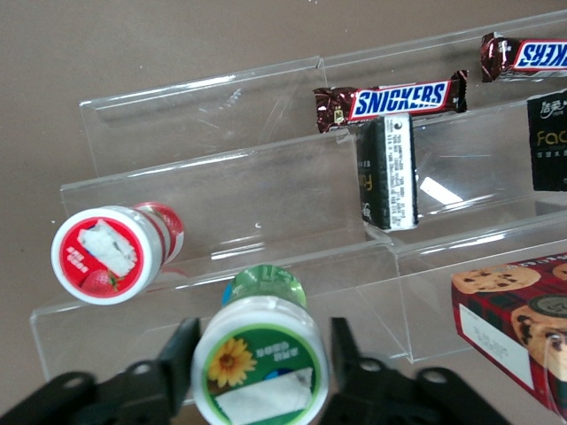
[request] Pixel (100, 73) is how far from the camera?
A. 7.8 inches
B. 13.4 inches
C. 22.9 inches
[reply] B. 13.4 inches
[request] pixel (459, 154) or pixel (114, 266) nearer to camera
A. pixel (114, 266)
B. pixel (459, 154)
[reply] A. pixel (114, 266)
[request] In this picture, how far from the camera is pixel (159, 140)?
A. 8.3 inches
B. 3.1 inches
C. 13.7 inches
D. 5.0 inches
[reply] C. 13.7 inches
[request] Can you tell how far pixel (263, 121) is from the camera?
A. 8.5 inches
B. 13.8 inches
C. 5.2 inches
D. 22.6 inches
[reply] B. 13.8 inches
[request] What's the depth of pixel (73, 154) in this frame?
A. 6.9 inches
B. 3.6 inches
C. 13.6 inches
[reply] C. 13.6 inches
